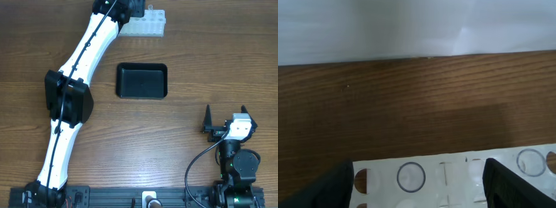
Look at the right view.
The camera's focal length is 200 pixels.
<question>sideways offset the rack at (471, 177) vs gripper
Use m.</question>
<answer>0.040 metres right.</answer>
<question>What's the approach-axis offset to the rack at (471, 177) from the fingertips in m?</question>
<answer>0.046 metres.</answer>
<question>Using the camera on my hand, how far up or down is the rack at (471, 177) from where I point in m?</question>
<answer>0.053 metres down.</answer>
